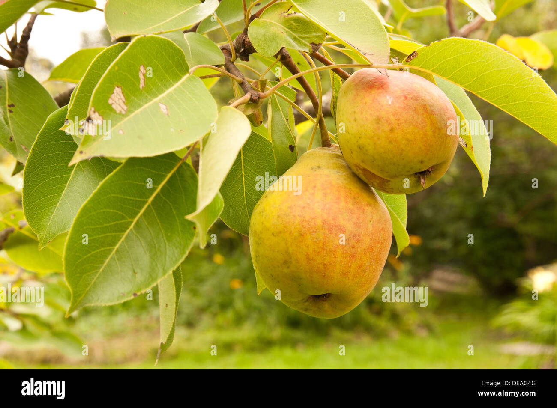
The green leaf at (131, 231) is roughly 5.1 cm across.
The green leaf at (131, 231) sits 31.4 cm from the camera.
A grasp on the ripe pear at (319, 236) requires a jaw opening of about 7.1 cm.
